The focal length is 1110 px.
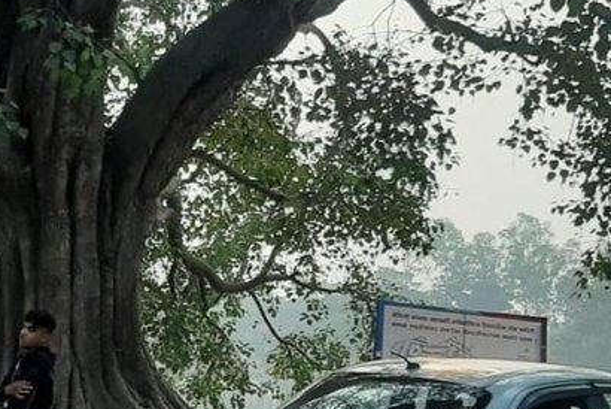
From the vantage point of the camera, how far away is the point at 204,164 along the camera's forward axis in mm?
15265

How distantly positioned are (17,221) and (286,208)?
16.2ft

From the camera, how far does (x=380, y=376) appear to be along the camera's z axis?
595 cm

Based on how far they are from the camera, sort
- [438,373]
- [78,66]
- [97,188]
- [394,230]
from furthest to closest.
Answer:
[394,230] → [97,188] → [78,66] → [438,373]

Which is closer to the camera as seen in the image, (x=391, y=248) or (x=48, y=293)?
(x=48, y=293)

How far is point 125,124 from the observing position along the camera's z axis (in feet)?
35.3

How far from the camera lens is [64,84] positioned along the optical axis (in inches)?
365

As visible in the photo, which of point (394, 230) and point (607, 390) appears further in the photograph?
point (394, 230)

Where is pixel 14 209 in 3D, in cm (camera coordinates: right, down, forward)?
(-272, 5, 1029)

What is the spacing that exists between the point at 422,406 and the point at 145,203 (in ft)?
19.9

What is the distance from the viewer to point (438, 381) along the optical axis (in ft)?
18.7

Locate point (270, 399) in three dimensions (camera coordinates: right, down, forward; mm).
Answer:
(-549, 3048, 17251)

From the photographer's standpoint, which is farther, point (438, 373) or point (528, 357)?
point (528, 357)

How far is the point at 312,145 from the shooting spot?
14.1 metres

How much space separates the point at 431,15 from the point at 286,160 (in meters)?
2.75

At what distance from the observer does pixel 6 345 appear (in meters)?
10.3

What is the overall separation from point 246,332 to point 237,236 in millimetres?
2495

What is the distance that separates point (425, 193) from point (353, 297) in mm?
3028

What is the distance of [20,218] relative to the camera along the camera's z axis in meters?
10.3

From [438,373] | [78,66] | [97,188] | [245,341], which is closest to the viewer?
[438,373]

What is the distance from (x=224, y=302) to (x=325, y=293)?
1670 millimetres

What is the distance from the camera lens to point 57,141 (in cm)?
1028

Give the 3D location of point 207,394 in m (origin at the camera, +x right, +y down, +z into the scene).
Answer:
(-1.36, 2.65, 15.33)
